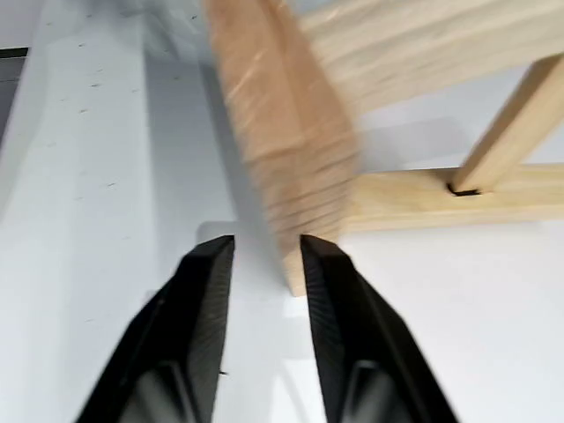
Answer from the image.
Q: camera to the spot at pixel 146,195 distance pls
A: Depth: 0.197 metres.
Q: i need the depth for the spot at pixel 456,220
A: The camera is 0.169 metres from the spot at pixel 456,220.
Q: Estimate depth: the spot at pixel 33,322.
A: Its depth is about 0.151 metres.
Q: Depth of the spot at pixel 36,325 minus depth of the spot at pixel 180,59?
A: That's about -0.128 metres.
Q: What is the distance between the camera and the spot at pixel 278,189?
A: It's 0.083 metres away.
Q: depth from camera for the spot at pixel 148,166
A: 0.210 metres, roughly.
